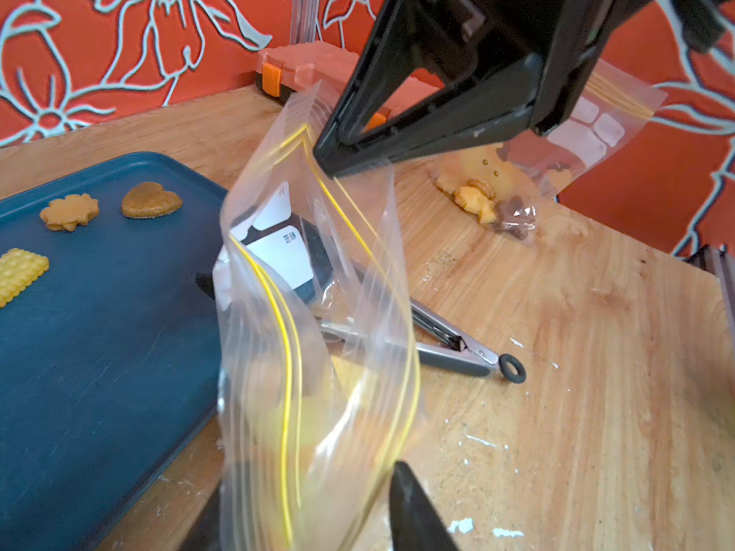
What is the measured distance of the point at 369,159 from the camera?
0.145 metres

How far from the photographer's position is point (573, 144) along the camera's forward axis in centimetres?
37.6

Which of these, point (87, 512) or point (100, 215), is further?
point (100, 215)

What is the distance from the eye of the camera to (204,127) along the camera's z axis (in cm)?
46.5

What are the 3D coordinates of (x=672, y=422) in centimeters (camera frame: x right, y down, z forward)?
(23.7, 10.8, 31.4)

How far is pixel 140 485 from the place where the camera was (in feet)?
0.584

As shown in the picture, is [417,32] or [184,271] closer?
[417,32]

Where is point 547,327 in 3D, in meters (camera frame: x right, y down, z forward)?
(0.164, 0.045, 0.356)

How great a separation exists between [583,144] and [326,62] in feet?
1.318

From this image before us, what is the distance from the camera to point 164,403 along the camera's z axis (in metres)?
0.211

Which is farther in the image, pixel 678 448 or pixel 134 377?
pixel 678 448

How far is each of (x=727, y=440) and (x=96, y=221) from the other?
552 mm

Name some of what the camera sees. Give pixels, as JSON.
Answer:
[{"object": "bag", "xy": [319, 327]}]

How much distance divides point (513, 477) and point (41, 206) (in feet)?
1.434

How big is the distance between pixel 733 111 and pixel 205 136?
655 mm

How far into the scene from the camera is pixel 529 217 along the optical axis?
44.5cm

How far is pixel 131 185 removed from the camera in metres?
0.342

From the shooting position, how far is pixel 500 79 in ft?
0.417
